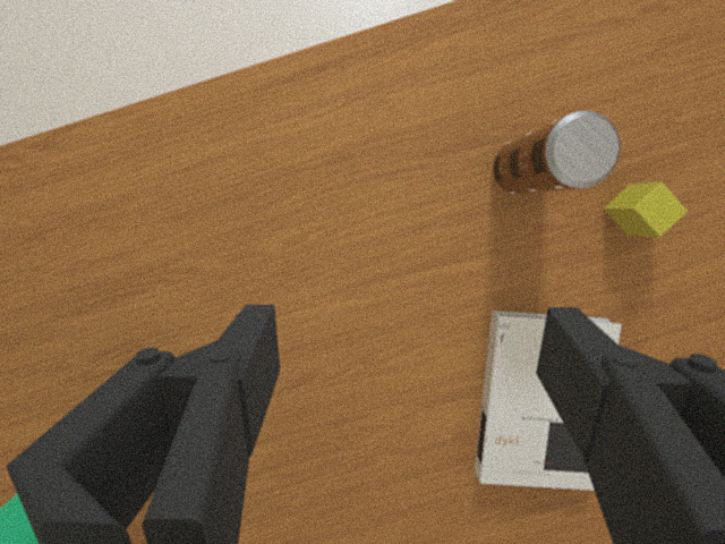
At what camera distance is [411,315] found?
0.464 meters

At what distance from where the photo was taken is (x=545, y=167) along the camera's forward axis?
1.060ft

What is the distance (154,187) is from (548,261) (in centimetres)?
40.3

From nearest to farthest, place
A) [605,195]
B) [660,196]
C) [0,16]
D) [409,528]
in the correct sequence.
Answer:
[660,196] < [605,195] < [409,528] < [0,16]

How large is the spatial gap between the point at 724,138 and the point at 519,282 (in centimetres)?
24.3

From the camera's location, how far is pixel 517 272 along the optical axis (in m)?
0.459

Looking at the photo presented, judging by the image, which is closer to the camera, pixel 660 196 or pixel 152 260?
pixel 660 196

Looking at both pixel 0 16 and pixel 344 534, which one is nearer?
pixel 344 534

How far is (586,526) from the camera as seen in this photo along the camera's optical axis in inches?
19.61

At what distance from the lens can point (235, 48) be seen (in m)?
1.129

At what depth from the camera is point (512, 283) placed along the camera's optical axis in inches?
18.14

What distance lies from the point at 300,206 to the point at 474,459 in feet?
1.073

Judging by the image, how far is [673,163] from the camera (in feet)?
1.463

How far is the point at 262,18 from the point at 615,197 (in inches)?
39.71

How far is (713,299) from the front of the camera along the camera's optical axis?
46.5 centimetres

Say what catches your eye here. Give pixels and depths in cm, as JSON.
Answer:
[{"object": "can", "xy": [560, 155], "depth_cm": 31.3}, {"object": "block", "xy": [646, 210], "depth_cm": 40.1}, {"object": "book", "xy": [525, 411], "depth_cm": 45.5}]

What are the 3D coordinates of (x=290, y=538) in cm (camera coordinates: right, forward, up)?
(-8.0, 49.7, -29.6)

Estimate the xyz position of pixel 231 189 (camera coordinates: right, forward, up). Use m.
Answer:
(-0.130, 0.446, 0.082)
